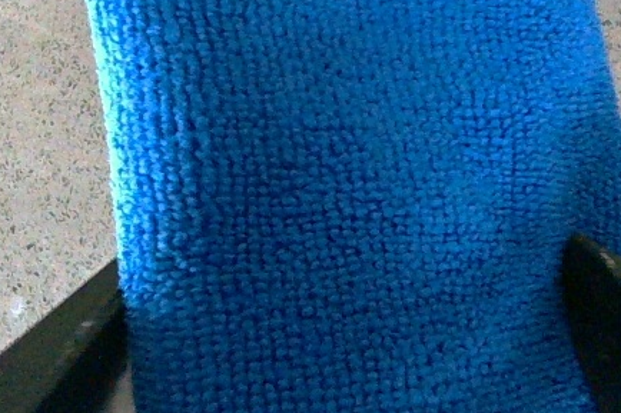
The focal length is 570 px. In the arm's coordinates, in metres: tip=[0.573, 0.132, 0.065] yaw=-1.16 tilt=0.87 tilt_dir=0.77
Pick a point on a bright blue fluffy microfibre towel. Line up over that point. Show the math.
Bright blue fluffy microfibre towel: at (367, 135)
Going straight down, the gripper lands at: (354, 255)
Gap right in the picture ≈ 0.008 m
Gap up in the picture ≈ 0.016 m
Picture right, in the arm's axes = (cos(yaw), sin(yaw)) = (cos(-1.16), sin(-1.16)) = (0.399, -0.917)
Picture up, in the arm's axes = (-sin(yaw), cos(yaw)) = (0.917, 0.399)
Move = gap right * picture right + gap up * picture up = 0.008 * (0.399, -0.917) + 0.016 * (0.917, 0.399) = (0.018, -0.001) m
Target = tip + move = (0.573, 0.132) + (0.018, -0.001) = (0.591, 0.131) m
Length of the move = sqrt(0.018^2 + (-0.001)^2) = 0.018 m
Lined up before moving (within 0.02 m)? 0.018 < 0.02, so yes
